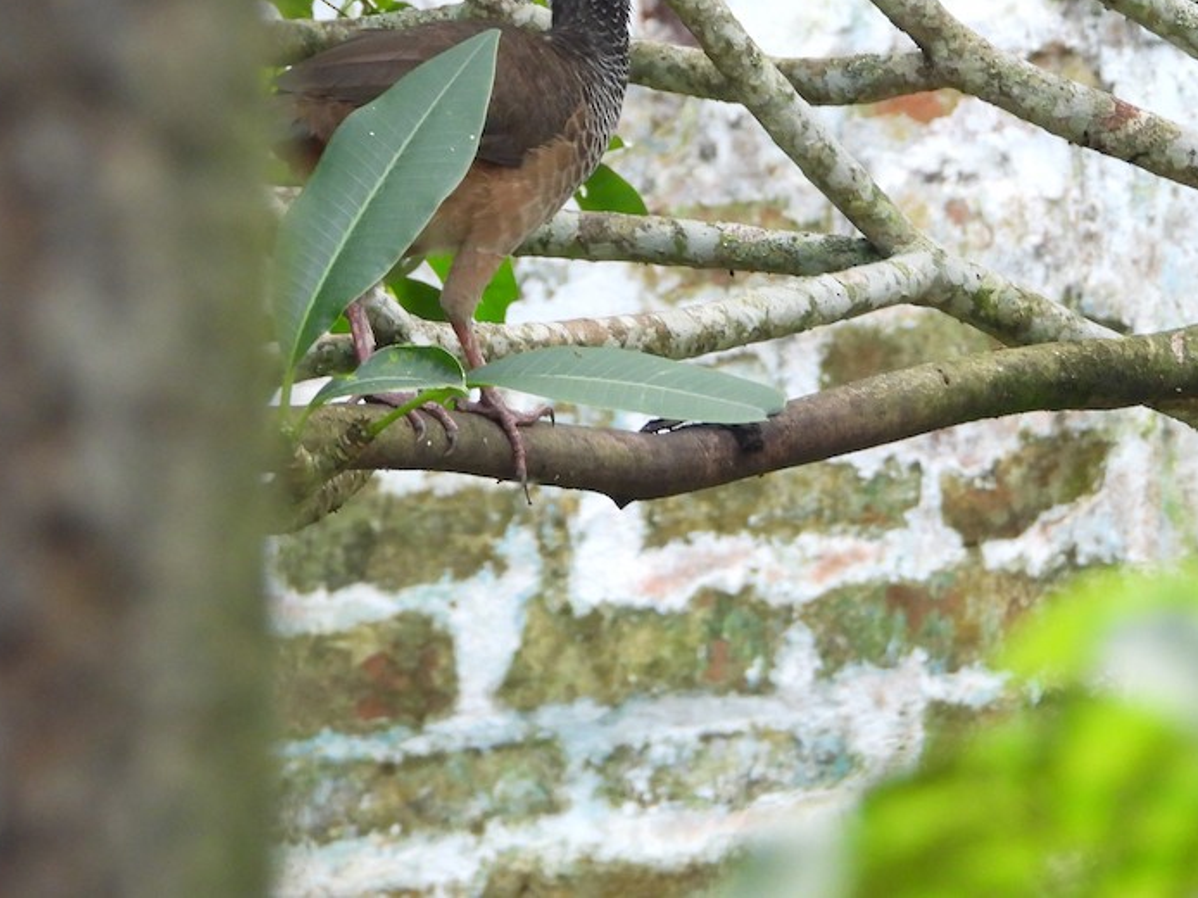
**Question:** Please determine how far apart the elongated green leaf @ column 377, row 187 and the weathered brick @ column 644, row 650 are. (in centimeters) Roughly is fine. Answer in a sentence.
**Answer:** The real-world distance between the elongated green leaf @ column 377, row 187 and the weathered brick @ column 644, row 650 is approximately 107 centimeters.

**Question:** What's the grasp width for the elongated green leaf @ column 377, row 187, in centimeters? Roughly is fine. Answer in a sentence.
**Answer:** The real width of the elongated green leaf @ column 377, row 187 is roughly 6 centimeters.

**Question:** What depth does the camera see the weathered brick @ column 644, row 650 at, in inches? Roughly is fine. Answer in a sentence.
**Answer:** The depth of the weathered brick @ column 644, row 650 is 101 inches.

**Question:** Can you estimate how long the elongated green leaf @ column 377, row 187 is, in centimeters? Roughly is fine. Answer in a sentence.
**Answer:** The longest measurement of the elongated green leaf @ column 377, row 187 is around 20 centimeters.

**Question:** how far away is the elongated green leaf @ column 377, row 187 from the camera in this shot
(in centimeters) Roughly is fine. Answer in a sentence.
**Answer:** From the lens, the elongated green leaf @ column 377, row 187 is about 158 centimeters away.

